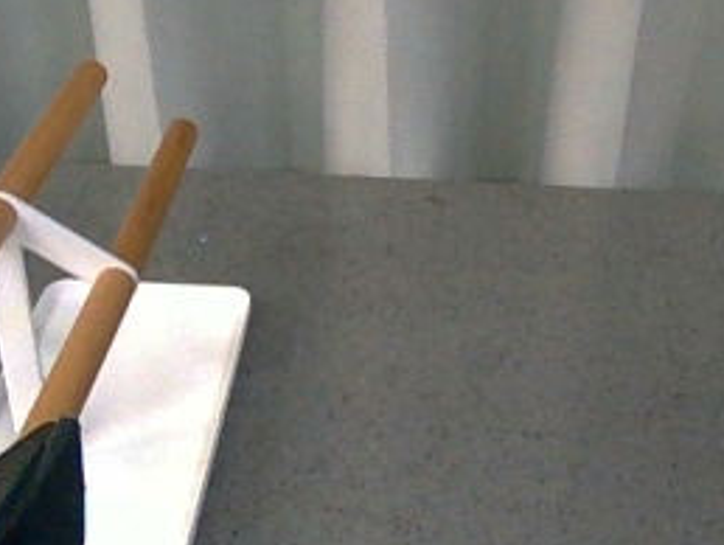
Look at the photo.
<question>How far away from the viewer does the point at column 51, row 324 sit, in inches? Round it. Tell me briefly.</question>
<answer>The z-distance from the camera to the point at column 51, row 324 is 22 in.</answer>
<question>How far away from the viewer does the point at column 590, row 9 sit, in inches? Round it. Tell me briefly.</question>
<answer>The z-distance from the camera to the point at column 590, row 9 is 25 in.</answer>
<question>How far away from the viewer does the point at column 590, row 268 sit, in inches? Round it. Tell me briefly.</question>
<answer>The z-distance from the camera to the point at column 590, row 268 is 25 in.</answer>
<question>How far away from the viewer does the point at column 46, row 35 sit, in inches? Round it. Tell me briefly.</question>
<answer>The z-distance from the camera to the point at column 46, row 35 is 27 in.</answer>
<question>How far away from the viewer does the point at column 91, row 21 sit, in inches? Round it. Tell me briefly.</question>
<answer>The z-distance from the camera to the point at column 91, row 21 is 26 in.</answer>
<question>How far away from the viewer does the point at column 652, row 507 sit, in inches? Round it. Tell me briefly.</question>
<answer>The z-distance from the camera to the point at column 652, row 507 is 19 in.</answer>
